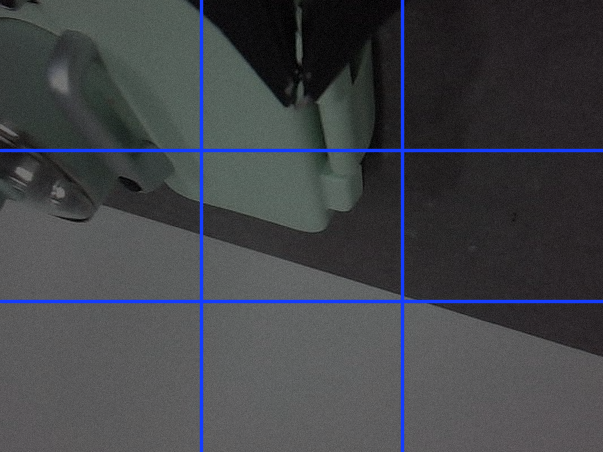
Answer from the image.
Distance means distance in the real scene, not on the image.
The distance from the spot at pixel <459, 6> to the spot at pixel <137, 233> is 0.701 meters.
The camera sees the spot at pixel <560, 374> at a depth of 0.648 meters.
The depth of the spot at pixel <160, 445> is 0.693 meters.
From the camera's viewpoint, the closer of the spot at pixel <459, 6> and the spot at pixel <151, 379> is the spot at pixel <459, 6>.
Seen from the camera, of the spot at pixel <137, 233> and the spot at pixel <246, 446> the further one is the spot at pixel <137, 233>.
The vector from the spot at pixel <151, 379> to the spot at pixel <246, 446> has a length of 0.172 meters.
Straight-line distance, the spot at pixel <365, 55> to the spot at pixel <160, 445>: 0.587 meters.
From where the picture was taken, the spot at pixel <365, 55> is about 0.333 meters away.
